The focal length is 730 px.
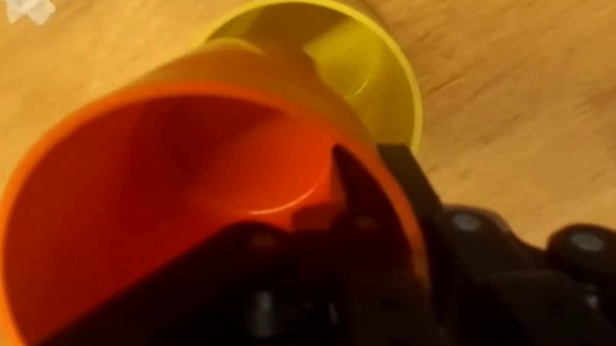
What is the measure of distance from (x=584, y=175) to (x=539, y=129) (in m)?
0.027

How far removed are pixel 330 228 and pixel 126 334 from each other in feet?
0.147

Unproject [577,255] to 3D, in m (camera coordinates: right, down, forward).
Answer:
(0.043, 0.013, 0.123)

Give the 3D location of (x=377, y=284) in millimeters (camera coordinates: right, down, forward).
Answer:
(10, 15, 105)

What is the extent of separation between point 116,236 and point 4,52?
0.577 feet

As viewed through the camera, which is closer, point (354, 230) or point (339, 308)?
point (339, 308)

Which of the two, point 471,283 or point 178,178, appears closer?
point 471,283

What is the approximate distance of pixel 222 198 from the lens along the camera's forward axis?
21.5cm

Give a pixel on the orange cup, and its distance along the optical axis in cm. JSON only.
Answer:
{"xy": [184, 175], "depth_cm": 21.3}

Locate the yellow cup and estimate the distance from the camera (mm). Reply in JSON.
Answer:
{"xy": [363, 66], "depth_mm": 298}

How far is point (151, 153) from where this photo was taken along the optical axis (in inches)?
8.05

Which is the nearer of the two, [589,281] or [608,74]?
[589,281]

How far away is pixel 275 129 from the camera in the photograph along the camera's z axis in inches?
8.09

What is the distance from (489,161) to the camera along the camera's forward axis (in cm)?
31.5

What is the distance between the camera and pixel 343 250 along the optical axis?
0.401 ft

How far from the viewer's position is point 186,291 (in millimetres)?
108

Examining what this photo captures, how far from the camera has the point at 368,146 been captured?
0.138m

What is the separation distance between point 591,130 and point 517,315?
0.225 m

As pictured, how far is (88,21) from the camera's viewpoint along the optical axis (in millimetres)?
308
